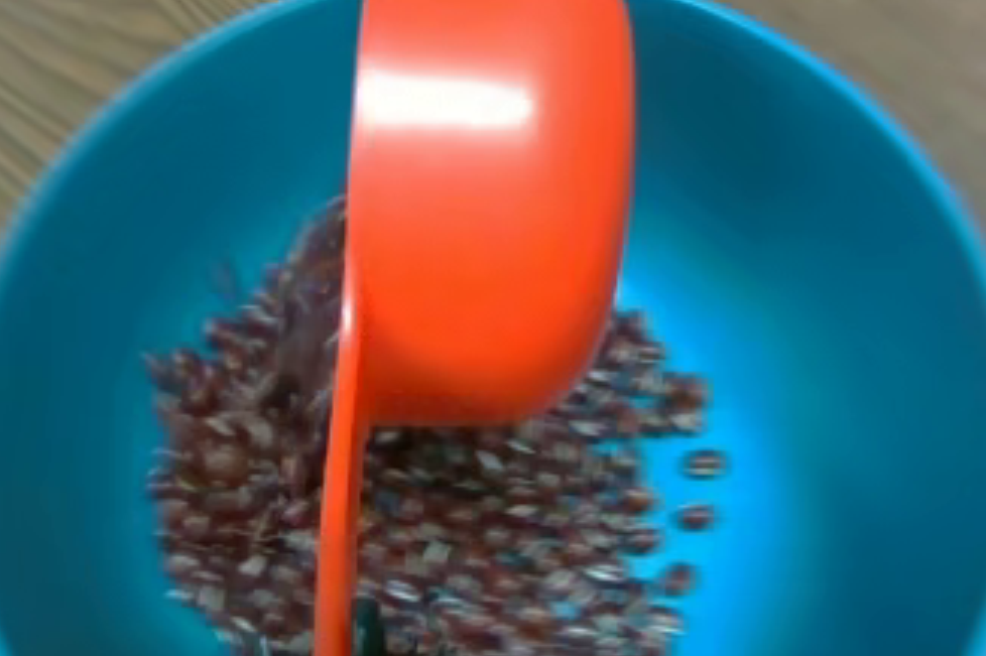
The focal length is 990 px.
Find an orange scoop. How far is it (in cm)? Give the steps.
Location: (491, 64)
Opposite edges: (344, 300), (603, 321)
Apparent span = √((603 - 344)² + (321 - 300)²) = 260 px
True span ≈ 2.9 cm
Distance from the camera = focal length × true span / apparent span = 990 × 2.9 / 260 = 11.0 cm
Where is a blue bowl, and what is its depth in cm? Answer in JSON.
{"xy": [809, 273], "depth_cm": 18.5}
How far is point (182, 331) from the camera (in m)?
0.22
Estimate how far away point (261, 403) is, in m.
0.21
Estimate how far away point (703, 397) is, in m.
0.21
